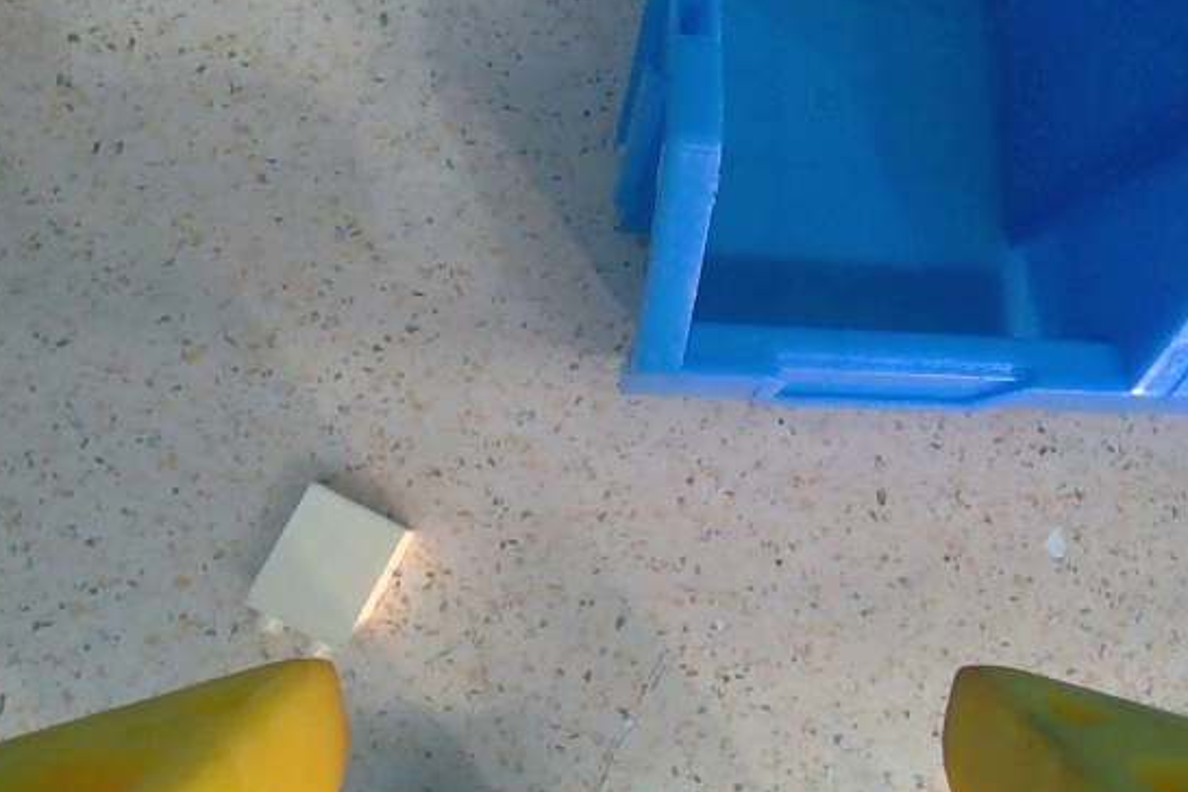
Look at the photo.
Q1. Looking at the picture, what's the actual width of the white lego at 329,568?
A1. It measures about 3.2 cm.

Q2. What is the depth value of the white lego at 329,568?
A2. Maybe 24.0 cm.

